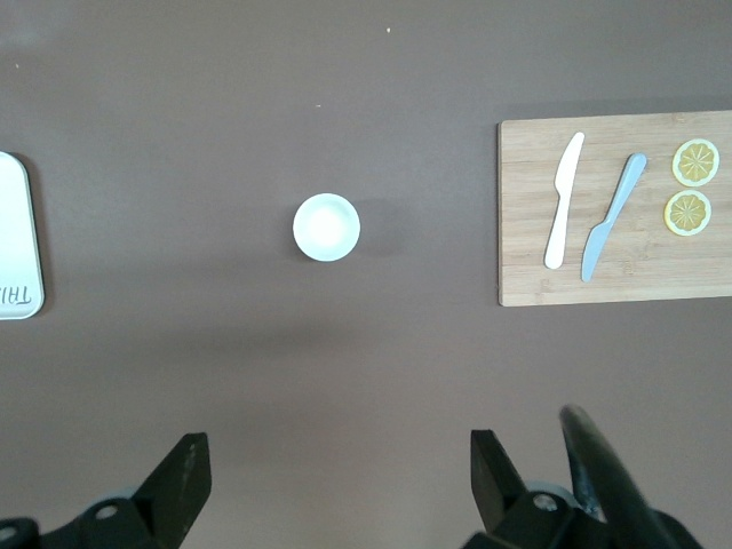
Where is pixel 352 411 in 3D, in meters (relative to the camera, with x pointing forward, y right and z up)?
(0.613, -0.022, -0.187)

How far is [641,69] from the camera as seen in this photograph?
21.62 inches

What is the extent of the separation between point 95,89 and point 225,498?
57.8cm

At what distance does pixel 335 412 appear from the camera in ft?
2.012

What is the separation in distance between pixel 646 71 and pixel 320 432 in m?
0.636

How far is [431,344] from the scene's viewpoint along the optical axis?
1.967 ft

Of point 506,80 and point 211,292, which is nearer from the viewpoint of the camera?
point 506,80

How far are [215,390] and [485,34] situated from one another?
1.915 feet

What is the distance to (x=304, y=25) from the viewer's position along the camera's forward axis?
544mm

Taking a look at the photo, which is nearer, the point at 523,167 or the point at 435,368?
the point at 523,167

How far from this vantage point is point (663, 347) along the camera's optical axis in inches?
23.54

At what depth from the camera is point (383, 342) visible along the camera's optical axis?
600 millimetres

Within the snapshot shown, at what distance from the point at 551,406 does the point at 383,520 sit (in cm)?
29.0

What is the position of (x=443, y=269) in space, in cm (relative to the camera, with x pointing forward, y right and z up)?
(58.6, 9.8, 0.9)

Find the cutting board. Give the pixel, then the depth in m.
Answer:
[619, 229], 0.568 m

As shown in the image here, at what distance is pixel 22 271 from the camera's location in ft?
1.923

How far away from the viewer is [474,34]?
0.545 m
